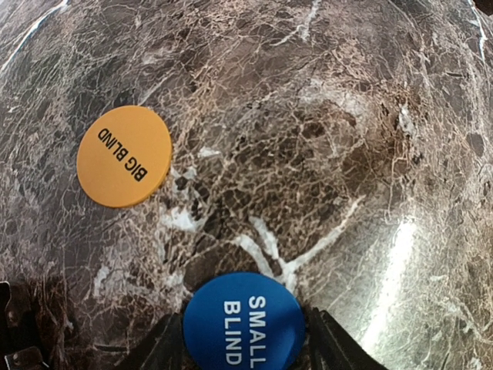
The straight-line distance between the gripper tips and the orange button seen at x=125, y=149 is 9.0 centimeters.
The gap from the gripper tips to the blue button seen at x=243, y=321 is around 0.2 centimeters.
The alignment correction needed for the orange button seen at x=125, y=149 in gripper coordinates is 5.4 centimeters to the left and 5.7 centimeters up.
